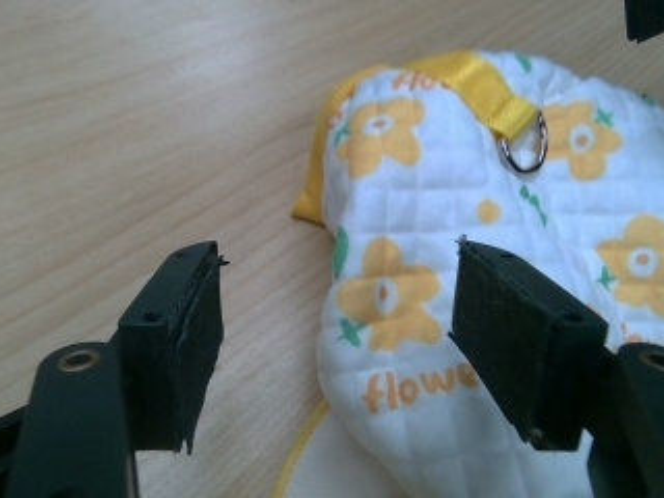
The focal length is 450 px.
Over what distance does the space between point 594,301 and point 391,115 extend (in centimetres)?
8.1

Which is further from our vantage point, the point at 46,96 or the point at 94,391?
the point at 46,96

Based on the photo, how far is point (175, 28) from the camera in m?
0.237

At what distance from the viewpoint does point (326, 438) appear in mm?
141

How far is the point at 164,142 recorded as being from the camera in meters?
0.194

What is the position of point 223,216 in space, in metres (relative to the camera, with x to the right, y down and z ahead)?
(-0.044, -0.013, 0.178)

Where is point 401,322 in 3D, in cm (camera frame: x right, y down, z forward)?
(1.7, 1.9, 11.8)

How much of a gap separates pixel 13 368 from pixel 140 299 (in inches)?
3.85

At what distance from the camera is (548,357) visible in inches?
2.79

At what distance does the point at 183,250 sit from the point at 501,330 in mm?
63

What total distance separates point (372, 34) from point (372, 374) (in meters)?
0.212

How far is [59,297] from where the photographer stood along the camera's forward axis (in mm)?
149

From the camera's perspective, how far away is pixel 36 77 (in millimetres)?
201

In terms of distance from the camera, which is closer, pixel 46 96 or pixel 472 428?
pixel 472 428

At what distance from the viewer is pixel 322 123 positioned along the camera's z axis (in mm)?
162

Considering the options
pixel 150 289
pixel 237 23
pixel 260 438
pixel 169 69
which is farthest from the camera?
pixel 237 23

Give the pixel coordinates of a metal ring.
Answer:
[523,152]

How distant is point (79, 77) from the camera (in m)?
0.206
